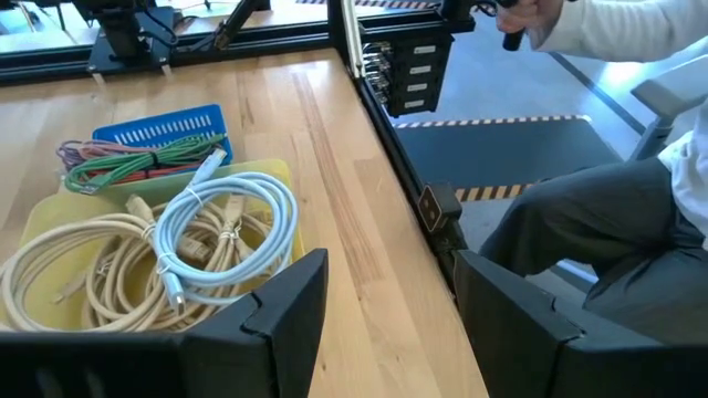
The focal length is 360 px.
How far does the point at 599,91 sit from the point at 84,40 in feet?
7.812

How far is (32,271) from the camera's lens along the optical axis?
1.050 feet

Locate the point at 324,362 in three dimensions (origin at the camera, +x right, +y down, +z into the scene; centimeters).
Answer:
(-3.1, 15.0, 33.7)

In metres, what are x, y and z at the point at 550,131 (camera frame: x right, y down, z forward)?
(0.918, -0.341, 1.692)

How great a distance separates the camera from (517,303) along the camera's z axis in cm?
7.1

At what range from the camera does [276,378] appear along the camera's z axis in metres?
0.062

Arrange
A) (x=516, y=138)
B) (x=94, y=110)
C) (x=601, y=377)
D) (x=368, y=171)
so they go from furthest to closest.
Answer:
(x=516, y=138), (x=94, y=110), (x=368, y=171), (x=601, y=377)

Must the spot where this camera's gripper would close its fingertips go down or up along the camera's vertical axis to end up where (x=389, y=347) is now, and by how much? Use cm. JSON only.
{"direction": "down", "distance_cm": 12.2}

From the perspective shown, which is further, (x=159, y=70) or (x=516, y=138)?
(x=516, y=138)

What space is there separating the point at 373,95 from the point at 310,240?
0.289 meters

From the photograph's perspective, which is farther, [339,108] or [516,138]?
[516,138]

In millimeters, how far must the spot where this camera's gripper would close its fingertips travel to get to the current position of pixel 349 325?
271

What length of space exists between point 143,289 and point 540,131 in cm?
176.7

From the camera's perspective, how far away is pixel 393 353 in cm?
34.4

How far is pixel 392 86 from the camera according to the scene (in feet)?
2.554

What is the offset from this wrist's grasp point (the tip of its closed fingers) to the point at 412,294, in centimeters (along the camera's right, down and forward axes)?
(4.8, 7.9, 27.3)

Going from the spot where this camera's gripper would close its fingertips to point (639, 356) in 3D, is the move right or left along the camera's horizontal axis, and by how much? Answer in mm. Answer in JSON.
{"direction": "right", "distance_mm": 25}

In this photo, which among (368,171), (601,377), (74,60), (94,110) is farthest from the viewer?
(74,60)

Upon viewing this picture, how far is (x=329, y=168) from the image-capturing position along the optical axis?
491 millimetres

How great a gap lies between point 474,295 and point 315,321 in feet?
0.132

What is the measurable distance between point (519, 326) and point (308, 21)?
748mm

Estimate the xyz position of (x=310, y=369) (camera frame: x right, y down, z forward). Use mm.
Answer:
(-11, 40, 86)

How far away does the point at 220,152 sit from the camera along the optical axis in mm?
392

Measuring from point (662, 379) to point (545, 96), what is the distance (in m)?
2.301

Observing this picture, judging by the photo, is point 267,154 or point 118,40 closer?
point 267,154

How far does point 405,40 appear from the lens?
71.0 cm

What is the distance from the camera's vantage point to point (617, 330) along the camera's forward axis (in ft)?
0.202
